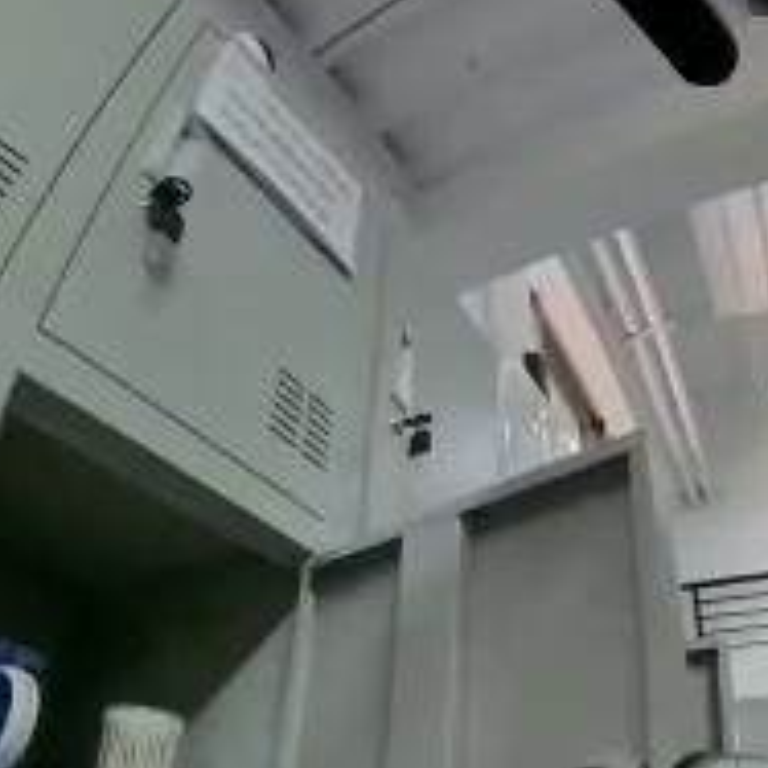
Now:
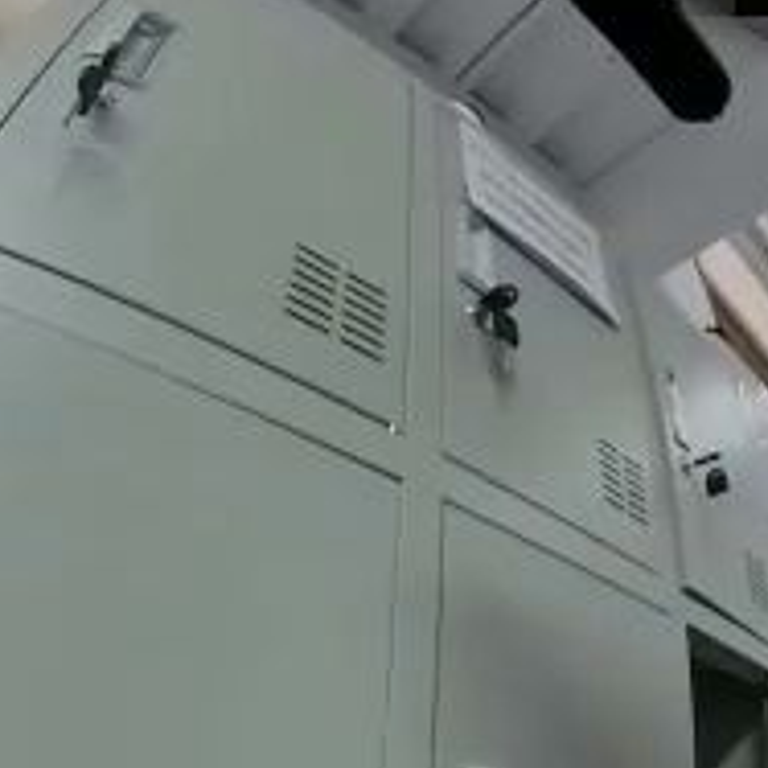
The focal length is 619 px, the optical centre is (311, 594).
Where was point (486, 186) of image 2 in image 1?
[230, 106]
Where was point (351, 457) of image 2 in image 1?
out of view
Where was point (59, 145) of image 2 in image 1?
out of view
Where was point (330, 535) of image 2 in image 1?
out of view
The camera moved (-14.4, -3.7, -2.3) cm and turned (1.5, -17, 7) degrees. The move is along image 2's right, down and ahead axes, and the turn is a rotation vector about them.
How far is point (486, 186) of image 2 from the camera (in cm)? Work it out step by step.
In image 1: (230, 106)
Lens distortion: too large to triangulate
Estimated depth ≈ 49.7 cm
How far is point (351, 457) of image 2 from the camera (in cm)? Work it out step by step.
In image 1: out of view, so can't triangulate
Estimated depth ≈ 31.9 cm
